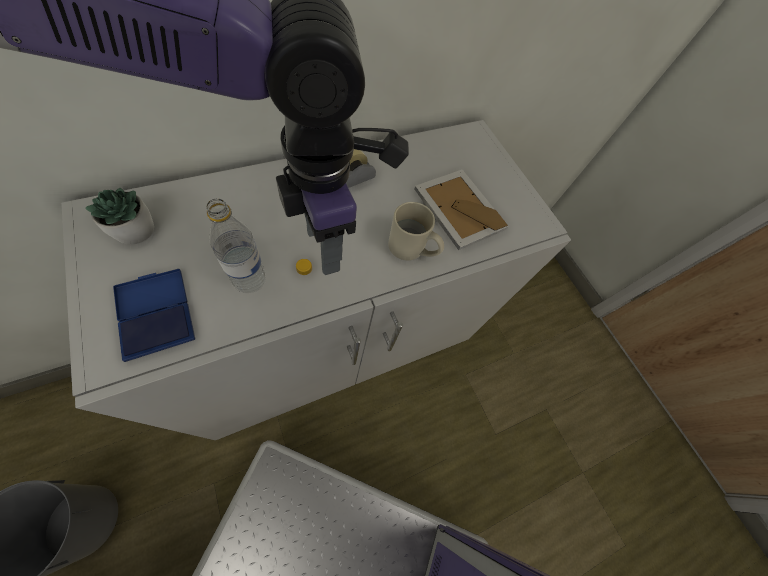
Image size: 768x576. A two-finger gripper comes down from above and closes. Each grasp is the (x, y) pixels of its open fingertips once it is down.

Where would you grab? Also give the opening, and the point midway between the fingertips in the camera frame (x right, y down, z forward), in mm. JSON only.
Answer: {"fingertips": [[290, 270], [316, 266]], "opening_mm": 52, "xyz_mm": [-158, -38, 691]}

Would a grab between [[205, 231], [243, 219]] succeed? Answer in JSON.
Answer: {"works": true}

